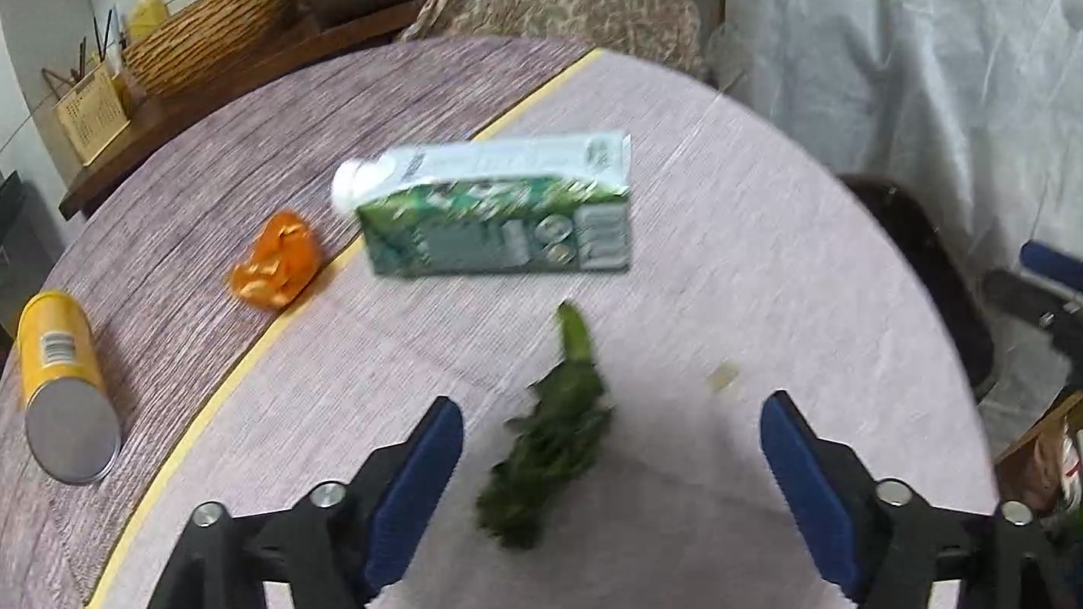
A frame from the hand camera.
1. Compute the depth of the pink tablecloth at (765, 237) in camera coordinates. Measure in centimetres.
21.8 centimetres
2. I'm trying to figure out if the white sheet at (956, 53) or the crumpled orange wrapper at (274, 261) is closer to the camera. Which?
the crumpled orange wrapper
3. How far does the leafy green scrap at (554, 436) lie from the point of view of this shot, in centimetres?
14.4 centimetres
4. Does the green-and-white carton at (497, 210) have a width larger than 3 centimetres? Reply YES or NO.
YES
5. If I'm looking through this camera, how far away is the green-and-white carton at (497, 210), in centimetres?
17.4 centimetres
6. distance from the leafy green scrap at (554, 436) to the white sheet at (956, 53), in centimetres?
55.3 centimetres
